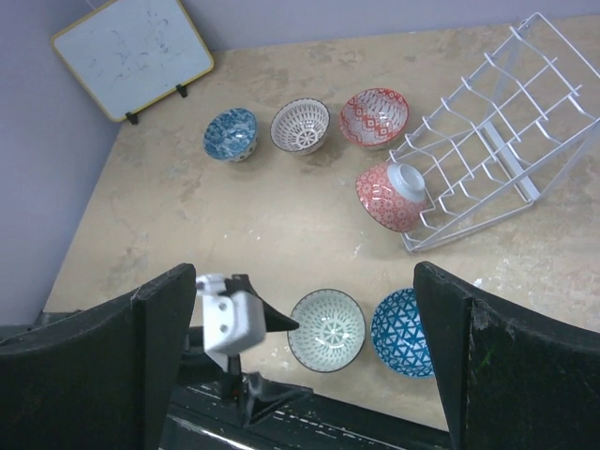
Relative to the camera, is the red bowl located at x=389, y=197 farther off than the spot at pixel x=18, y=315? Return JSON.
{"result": false}

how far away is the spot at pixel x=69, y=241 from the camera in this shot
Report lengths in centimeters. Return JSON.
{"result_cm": 86.9}

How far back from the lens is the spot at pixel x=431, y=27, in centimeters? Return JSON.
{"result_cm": 72.2}

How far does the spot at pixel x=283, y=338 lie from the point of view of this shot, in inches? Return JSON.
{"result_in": 23.6}

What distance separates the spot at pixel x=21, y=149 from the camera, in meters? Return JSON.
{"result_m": 0.760}

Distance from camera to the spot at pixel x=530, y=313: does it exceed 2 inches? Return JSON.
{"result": true}

